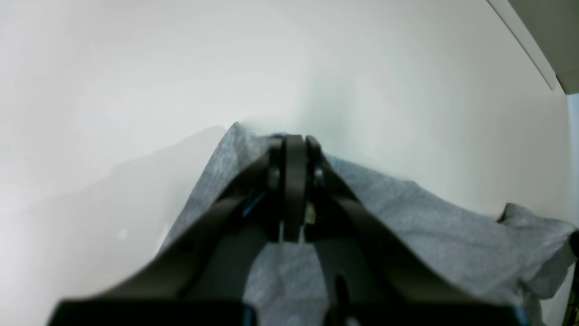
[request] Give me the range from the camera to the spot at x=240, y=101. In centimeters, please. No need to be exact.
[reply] 20 cm
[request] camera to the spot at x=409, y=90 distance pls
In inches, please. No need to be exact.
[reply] 11 in
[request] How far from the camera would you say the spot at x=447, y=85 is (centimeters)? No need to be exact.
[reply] 30 cm
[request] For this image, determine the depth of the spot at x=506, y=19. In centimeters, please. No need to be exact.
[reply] 37 cm
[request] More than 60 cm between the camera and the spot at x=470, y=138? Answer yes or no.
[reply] No
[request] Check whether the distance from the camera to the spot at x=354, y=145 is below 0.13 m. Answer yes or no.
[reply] No
